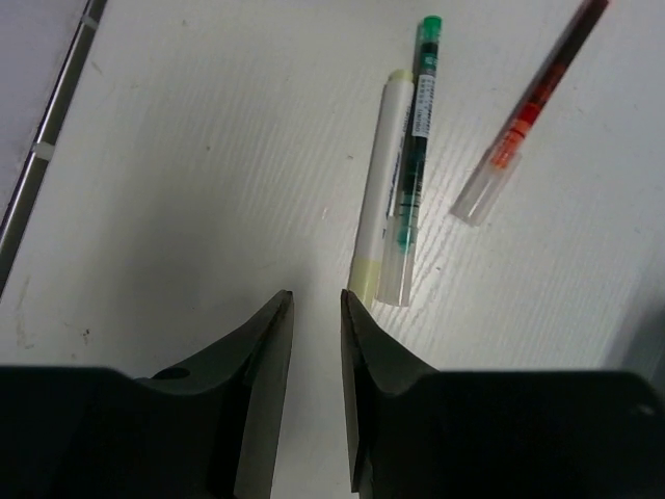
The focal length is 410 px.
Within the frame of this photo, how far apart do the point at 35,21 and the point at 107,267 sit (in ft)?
0.39

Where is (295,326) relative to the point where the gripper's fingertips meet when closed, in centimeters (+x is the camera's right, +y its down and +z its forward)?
(-1.2, 1.9, 5.6)

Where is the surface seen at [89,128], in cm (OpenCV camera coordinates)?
(-11.6, -6.1, 19.3)

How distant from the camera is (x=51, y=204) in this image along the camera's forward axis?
0.635 ft

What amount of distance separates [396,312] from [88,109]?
0.18 m

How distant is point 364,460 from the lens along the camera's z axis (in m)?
0.07

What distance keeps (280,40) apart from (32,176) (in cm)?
13.5

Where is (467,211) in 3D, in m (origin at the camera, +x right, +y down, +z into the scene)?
(0.068, -0.022, 0.206)

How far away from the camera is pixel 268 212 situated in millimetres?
201

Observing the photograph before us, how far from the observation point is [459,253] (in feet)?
0.69

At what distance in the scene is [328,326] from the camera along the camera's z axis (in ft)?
0.68

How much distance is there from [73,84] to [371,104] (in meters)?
0.14

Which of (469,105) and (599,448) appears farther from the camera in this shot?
(469,105)

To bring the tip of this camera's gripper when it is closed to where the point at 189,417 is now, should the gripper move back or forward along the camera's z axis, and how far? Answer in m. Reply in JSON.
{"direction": "back", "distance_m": 0.102}

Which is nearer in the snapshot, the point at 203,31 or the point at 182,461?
the point at 182,461

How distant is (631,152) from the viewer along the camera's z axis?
0.21 metres

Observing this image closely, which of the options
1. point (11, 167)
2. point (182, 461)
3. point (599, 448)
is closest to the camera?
point (599, 448)

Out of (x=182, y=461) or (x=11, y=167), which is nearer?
(x=182, y=461)

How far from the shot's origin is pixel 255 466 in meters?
0.09

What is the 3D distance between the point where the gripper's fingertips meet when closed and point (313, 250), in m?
0.06

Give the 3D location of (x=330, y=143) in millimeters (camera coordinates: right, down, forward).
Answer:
(-1, -55, 201)

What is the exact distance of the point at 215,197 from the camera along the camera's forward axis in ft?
0.65

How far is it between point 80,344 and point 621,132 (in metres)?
0.30

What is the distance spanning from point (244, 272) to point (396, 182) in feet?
0.29

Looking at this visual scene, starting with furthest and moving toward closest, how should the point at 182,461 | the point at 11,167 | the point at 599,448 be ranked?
the point at 11,167
the point at 182,461
the point at 599,448

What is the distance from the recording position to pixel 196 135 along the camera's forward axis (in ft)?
0.65

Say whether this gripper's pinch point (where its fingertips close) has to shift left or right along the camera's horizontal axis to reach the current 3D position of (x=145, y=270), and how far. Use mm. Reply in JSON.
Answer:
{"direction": "left", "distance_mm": 85}
